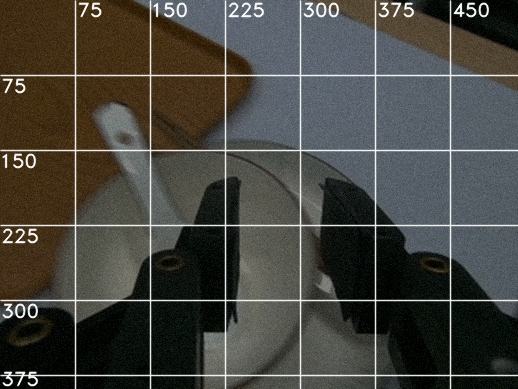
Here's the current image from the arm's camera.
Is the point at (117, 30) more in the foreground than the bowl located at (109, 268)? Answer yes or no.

no

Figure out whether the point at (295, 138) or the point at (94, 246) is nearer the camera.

Between the point at (94, 246) and the point at (295, 138), the one that comes first in depth is the point at (94, 246).

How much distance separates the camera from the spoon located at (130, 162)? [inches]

In camera coordinates, the spoon located at (130, 162) has a depth of 6.8 inches.

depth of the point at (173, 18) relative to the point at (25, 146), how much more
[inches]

The point at (173, 18) is farther from the camera than the point at (25, 146) by 3.4 inches.

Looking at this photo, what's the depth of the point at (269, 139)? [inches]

The point at (269, 139) lies at roughly 11.0 inches from the camera.

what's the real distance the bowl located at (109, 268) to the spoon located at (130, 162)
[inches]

The bowl located at (109, 268) and the spoon located at (130, 162) are 2.1 inches apart.

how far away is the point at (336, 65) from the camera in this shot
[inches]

From the viewpoint of this photo, the point at (336, 65) is 12.9 inches away.

